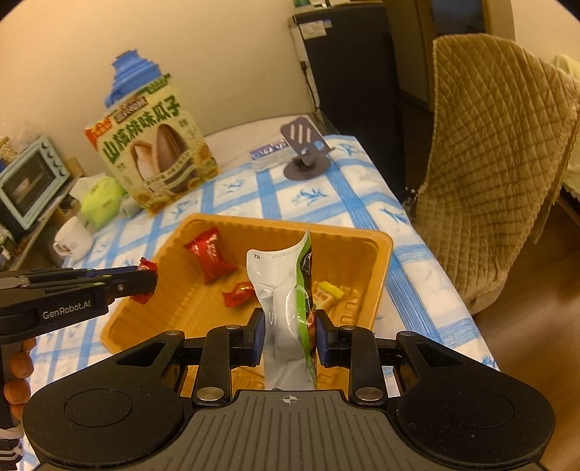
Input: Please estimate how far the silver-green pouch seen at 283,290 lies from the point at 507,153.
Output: Around 625 mm, point to point.
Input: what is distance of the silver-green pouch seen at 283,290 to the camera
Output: The silver-green pouch seen at 283,290 sits about 140 mm away.
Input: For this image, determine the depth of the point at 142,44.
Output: Around 759 mm.
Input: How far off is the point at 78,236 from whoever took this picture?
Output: 508 mm or so.
